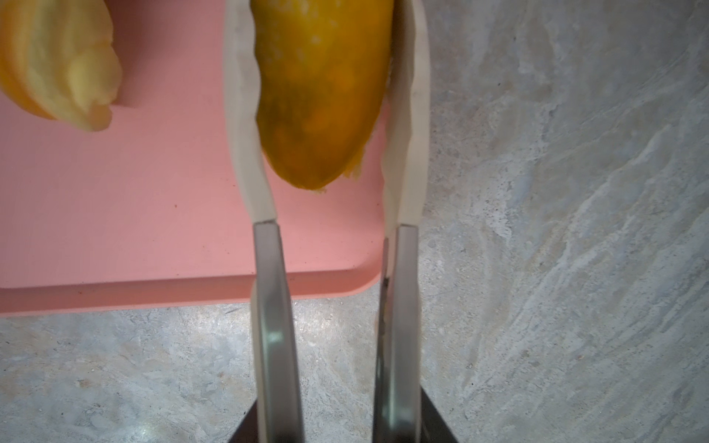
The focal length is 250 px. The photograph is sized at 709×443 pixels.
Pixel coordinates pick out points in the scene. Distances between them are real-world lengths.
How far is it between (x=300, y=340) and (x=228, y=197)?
0.326 feet

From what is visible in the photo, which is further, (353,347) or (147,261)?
(353,347)

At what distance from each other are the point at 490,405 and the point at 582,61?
0.222 metres

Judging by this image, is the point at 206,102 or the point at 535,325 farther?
the point at 535,325

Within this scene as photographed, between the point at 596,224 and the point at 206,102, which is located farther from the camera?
the point at 596,224

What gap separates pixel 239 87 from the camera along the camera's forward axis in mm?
69

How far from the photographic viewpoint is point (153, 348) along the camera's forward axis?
16.8 centimetres

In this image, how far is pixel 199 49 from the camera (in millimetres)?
121

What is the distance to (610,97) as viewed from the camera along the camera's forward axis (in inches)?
5.56

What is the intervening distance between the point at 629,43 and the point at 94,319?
348 millimetres

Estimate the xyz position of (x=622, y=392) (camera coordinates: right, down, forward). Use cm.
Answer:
(22.6, 11.3, 19.8)

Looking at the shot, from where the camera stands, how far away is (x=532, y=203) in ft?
0.509

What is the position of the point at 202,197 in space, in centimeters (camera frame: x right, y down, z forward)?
(-7.8, -2.2, 14.0)

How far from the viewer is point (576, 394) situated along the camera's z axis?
0.197m

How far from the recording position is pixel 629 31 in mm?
133

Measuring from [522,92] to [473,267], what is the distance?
0.322 ft

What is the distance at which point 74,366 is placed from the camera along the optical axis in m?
0.169

